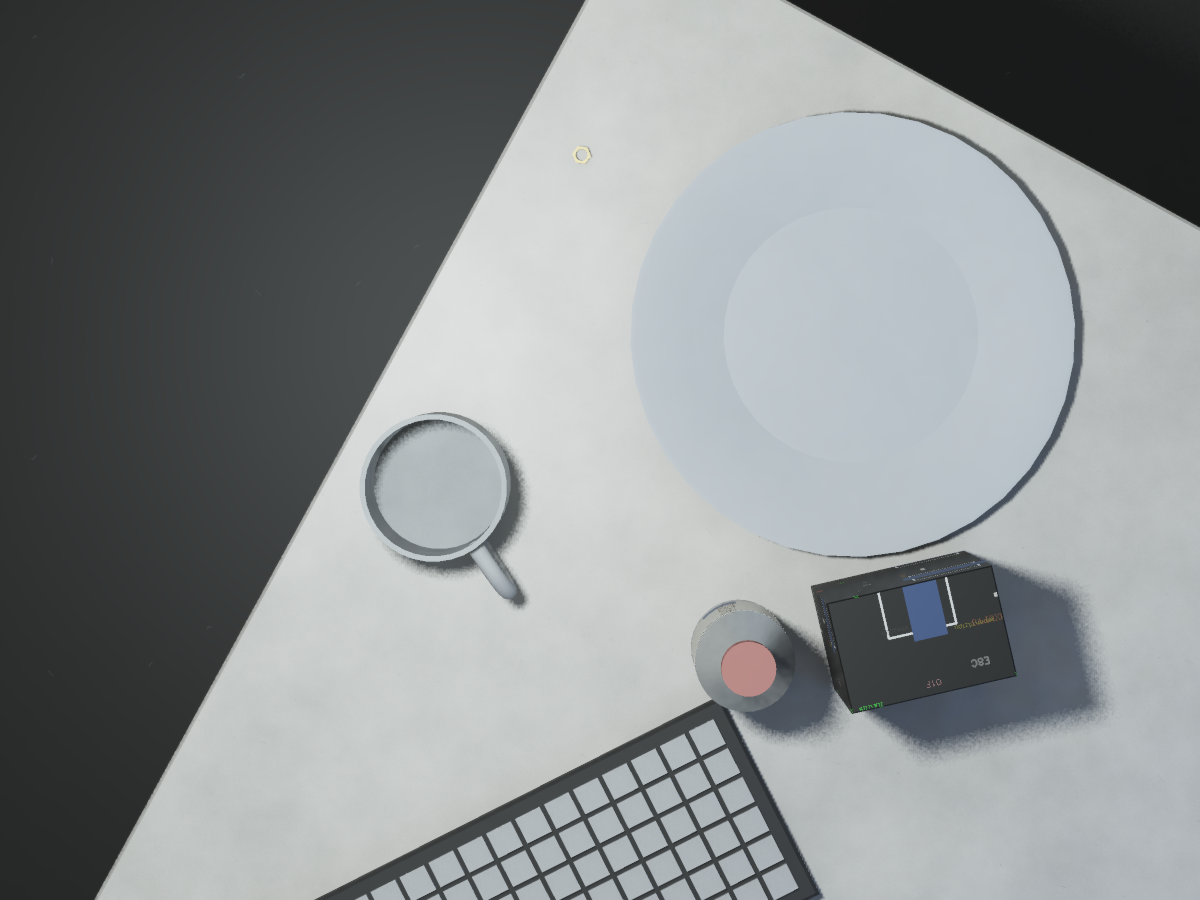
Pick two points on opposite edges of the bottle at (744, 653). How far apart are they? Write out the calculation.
Actual size ≈ 5.5 cm
Edge pixels: (698, 677), (786, 633)
Apparent size = √((786 − 698)² + (677 − 633)²) = 98 px
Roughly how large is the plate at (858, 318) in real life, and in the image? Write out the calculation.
Actual size ≈ 25.8 cm
Edge pixels: (768, 539), (936, 129)
Apparent size = √((936 − 768)² + (539 − 129)²) = 443 px
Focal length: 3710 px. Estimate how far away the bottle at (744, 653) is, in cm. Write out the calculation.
Distance from the camera = focal length × actual size / apparent size = 3710 × 5.5 / 98 = 208.2 cm
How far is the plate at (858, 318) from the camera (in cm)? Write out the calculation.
Distance from the camera = focal length × actual size / apparent size = 3710 × 25.8 / 443 = 216.1 cm
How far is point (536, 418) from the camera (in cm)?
218.5
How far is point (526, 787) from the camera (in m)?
2.190
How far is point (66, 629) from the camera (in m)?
2.848
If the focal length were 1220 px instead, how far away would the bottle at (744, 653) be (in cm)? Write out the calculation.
Distance from the camera = focal length × actual size / apparent size = 1220 × 5.5 / 98 = 68.5 cm
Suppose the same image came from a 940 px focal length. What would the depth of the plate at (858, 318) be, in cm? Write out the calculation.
Distance from the camera = focal length × actual size / apparent size = 940 × 25.8 / 443 = 54.7 cm
